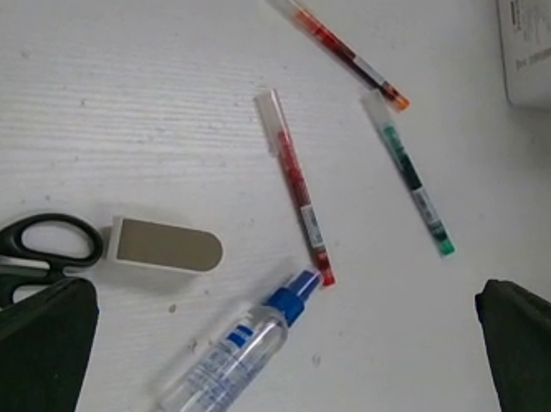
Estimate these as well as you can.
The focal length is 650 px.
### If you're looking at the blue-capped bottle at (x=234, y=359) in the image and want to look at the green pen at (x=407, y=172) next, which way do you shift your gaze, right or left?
Right

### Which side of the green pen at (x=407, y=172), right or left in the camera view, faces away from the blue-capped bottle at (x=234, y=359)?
Right

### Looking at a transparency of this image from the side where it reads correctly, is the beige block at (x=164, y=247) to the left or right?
Left

